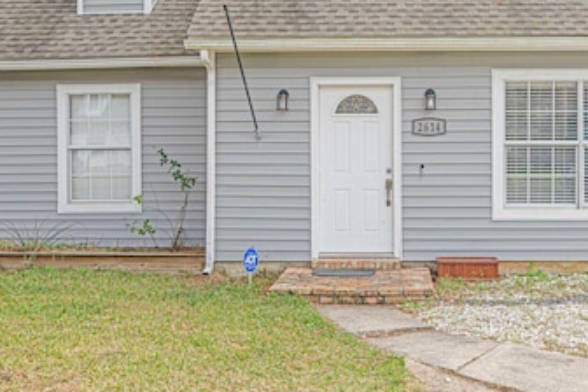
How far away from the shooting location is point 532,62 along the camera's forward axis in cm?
669

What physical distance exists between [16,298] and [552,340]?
200 inches

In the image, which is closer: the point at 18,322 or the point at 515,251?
the point at 18,322

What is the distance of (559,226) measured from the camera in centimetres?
680

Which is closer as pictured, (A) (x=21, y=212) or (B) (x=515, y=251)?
(B) (x=515, y=251)

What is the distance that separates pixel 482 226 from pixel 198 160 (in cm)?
381

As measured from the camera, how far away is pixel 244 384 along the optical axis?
4.20 metres

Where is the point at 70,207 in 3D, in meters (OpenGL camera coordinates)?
(-2.93, -0.12, -8.82)

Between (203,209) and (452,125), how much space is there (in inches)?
138

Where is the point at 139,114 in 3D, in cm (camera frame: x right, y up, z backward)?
(-203, 111, -856)

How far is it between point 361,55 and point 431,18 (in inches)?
36.1

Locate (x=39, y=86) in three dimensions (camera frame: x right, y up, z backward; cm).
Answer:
(-338, 150, -877)

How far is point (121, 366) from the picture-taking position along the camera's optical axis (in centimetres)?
459

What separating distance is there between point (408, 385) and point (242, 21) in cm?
466

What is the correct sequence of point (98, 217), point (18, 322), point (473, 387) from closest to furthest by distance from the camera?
1. point (473, 387)
2. point (18, 322)
3. point (98, 217)

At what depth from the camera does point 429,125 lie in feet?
22.8

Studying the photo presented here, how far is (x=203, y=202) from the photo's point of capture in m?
8.52

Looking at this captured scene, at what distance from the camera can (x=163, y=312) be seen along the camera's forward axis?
600cm

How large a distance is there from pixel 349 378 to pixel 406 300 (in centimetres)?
207

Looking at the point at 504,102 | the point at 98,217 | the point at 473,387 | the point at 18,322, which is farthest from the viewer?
the point at 98,217

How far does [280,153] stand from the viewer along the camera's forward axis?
285 inches

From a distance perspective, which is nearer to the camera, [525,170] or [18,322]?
[18,322]

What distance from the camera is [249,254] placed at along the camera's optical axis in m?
6.81
